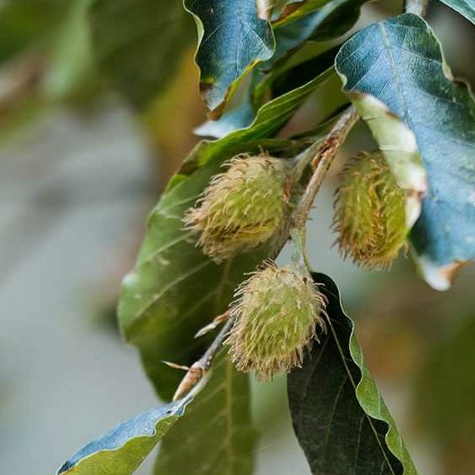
distance from camera to the spiky beech nut husk at 370,212? A rough figure will do.
=> 29 cm.
Find the depth of the spot at 214,57. A rough figure will do.
=> 29 cm.
Depth of the spot at 244,39 from the viewer? A rough figure will do.
=> 29 cm.
